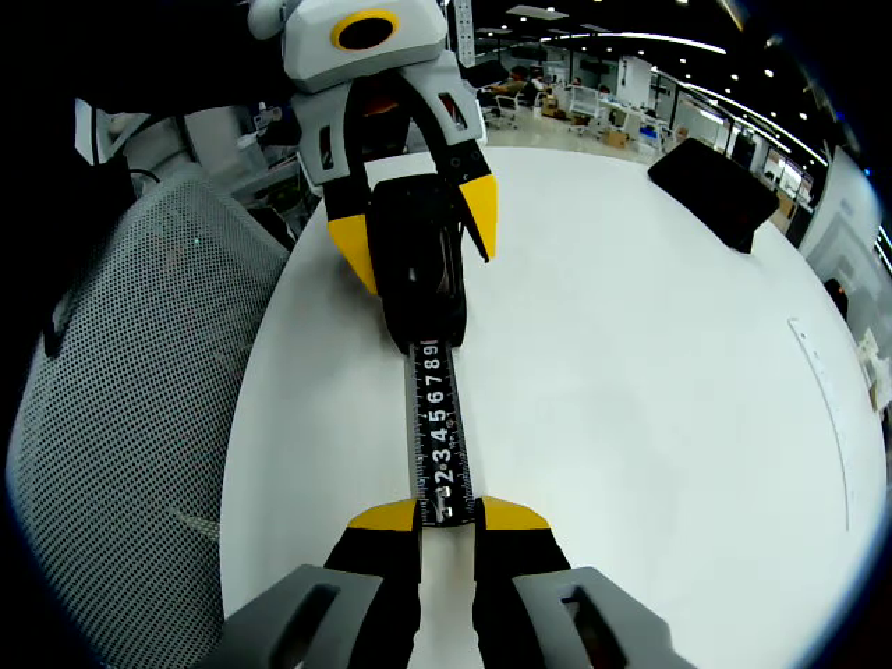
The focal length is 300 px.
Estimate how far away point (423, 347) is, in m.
0.162
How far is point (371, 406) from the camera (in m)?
0.158
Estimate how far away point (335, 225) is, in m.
0.140
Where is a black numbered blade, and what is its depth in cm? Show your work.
Pixel: (441, 456)
Edges: (414, 437), (461, 430)
Apparent size = sqrt((461 - 414)**2 + (437 - 430)**2) = 48 px
Physical size ~ 2.2 cm
Distance = focal length * physical size / apparent size = 300 * 2.2 / 48 = 13.8 cm
